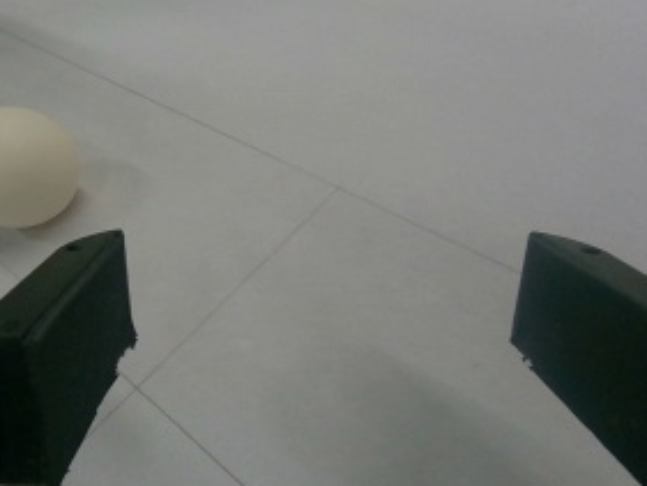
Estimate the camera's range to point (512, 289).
0.149 m.
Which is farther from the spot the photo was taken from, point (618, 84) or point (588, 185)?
Point (618, 84).
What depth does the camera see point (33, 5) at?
0.287 m.
